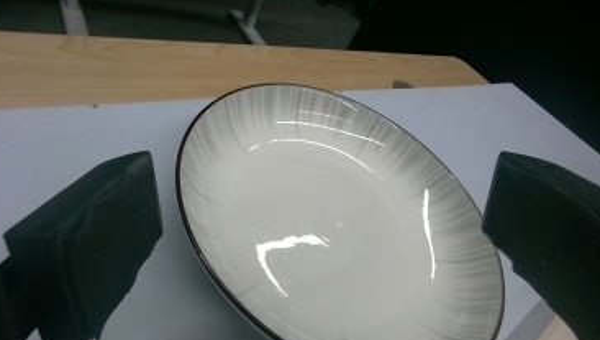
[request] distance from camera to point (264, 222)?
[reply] 19.0 cm
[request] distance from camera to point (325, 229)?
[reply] 20.5 cm
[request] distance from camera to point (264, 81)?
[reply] 32.7 cm
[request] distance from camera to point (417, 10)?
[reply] 118.6 cm
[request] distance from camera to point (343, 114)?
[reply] 24.9 cm
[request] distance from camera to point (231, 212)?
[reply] 18.6 cm
